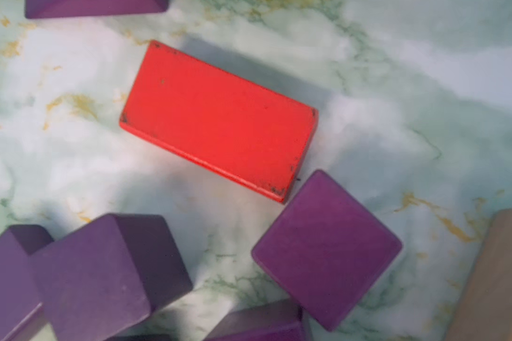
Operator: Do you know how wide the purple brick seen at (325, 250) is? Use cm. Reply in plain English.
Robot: To grasp the purple brick seen at (325, 250), the gripper must open about 2.9 centimetres.
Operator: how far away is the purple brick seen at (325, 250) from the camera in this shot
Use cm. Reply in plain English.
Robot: The purple brick seen at (325, 250) lies at roughly 8.4 centimetres from the camera.
